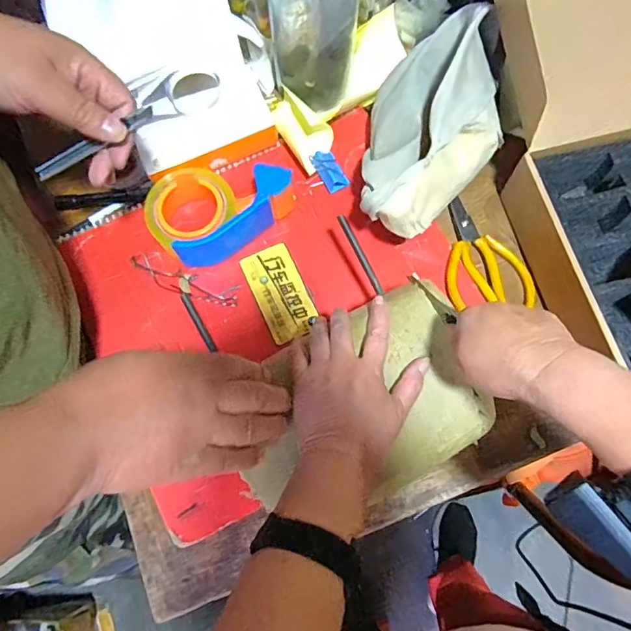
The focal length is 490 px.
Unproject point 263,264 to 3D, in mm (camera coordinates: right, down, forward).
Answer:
(-61, -60, 572)

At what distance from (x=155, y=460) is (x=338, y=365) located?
161 mm

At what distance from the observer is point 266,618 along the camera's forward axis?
0.28 metres

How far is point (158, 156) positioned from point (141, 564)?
0.44 metres

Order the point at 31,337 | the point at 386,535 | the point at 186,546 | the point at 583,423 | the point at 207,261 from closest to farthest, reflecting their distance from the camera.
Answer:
1. the point at 583,423
2. the point at 31,337
3. the point at 186,546
4. the point at 207,261
5. the point at 386,535

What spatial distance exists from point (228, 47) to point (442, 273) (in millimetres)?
359

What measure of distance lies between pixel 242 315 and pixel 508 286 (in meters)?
0.30

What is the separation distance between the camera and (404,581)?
1.09m

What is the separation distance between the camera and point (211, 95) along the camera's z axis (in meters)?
0.56

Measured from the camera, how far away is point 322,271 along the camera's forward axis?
0.57 m

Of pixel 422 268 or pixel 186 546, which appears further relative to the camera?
pixel 422 268

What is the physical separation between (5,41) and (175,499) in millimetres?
425

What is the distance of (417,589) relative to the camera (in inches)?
42.86

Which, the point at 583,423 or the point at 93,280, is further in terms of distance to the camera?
the point at 93,280

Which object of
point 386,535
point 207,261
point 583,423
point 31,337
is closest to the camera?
point 583,423

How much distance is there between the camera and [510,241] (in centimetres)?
58.6

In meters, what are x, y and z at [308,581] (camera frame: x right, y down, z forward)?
(-0.004, 0.162, 0.300)

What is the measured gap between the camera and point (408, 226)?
51.5 cm

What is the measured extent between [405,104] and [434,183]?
10.8 cm

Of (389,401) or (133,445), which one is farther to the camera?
(389,401)

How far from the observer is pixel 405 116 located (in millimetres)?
544

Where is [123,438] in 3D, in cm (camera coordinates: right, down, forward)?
(-11.8, 7.6, 30.2)

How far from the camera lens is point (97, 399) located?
11.81 inches
